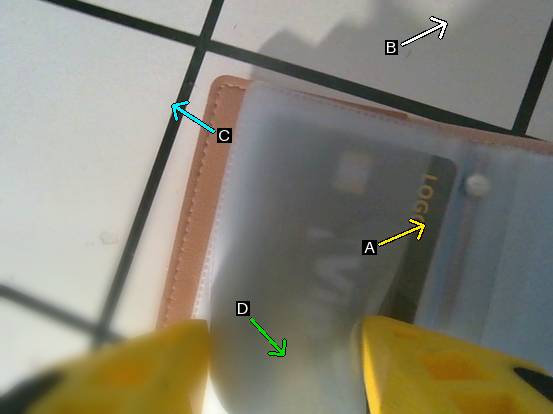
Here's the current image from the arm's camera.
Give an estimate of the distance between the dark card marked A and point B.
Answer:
62 mm
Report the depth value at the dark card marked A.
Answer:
93 mm
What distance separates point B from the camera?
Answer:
101 mm
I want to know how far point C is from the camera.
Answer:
110 mm
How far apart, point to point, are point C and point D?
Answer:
85 mm
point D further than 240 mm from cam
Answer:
no
